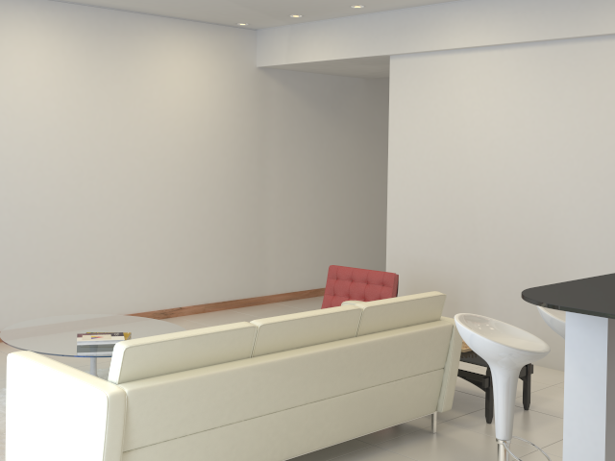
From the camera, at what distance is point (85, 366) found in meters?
7.03

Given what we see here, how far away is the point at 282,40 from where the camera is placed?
9.34 m

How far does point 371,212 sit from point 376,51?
3269mm

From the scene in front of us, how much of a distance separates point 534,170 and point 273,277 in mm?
3819

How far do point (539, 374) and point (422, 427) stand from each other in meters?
1.86

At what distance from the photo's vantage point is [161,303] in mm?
9041

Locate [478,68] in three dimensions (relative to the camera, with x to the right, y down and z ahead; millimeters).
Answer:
(1545, -1466, 7650)

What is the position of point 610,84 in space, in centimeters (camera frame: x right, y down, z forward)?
(242, -116, 677)

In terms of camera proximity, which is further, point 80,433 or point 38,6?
point 38,6

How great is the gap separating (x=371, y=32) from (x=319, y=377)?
474 cm

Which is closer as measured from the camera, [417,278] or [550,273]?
[550,273]

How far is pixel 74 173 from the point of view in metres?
8.18

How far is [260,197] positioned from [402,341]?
5.08 meters

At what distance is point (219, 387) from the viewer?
162 inches

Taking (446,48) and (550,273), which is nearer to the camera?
(550,273)

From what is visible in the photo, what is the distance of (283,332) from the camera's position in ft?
14.6

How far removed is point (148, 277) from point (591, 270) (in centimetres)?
439

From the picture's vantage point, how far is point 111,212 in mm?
8516

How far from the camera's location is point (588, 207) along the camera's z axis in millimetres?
6982

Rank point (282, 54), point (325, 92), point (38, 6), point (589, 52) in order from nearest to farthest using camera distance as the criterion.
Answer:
point (589, 52) → point (38, 6) → point (282, 54) → point (325, 92)

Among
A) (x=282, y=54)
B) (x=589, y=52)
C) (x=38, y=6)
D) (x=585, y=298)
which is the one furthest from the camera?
(x=282, y=54)

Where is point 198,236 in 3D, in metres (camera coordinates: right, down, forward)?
(-1.19, 0.07, 9.31)

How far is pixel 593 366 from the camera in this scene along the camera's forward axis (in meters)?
3.68
